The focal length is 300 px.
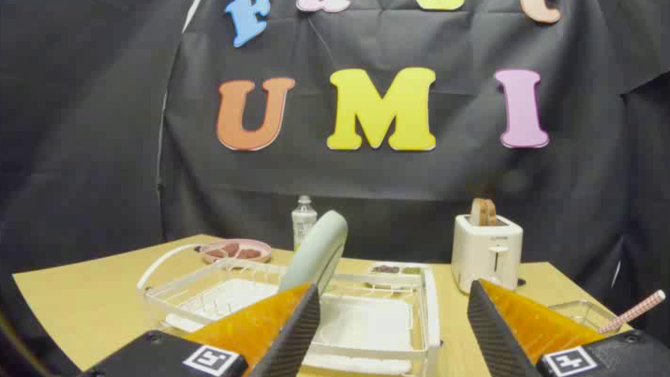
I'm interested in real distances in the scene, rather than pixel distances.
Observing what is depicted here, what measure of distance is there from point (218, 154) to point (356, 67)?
596 millimetres

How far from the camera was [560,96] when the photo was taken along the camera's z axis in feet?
2.456

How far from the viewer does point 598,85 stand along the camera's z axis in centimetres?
68.3

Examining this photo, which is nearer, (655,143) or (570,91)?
(655,143)

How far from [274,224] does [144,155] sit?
606 millimetres

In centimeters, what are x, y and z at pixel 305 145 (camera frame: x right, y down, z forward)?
(-9.8, -15.7, 97.6)

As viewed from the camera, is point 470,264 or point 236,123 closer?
point 470,264

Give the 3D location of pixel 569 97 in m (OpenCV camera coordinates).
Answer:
(0.770, -0.350, 0.740)

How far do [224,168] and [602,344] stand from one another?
1.099 meters

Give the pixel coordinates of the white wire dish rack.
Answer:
(392, 326)

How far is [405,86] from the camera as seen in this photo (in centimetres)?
89.8

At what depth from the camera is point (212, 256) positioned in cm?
75.3

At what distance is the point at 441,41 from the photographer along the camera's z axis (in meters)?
0.860

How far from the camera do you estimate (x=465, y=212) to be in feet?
2.808

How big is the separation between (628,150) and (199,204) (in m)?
1.560

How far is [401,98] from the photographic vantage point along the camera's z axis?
0.902m

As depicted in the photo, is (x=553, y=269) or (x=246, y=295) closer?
(x=246, y=295)

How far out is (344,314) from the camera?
46.5 cm

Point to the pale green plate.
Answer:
(319, 252)
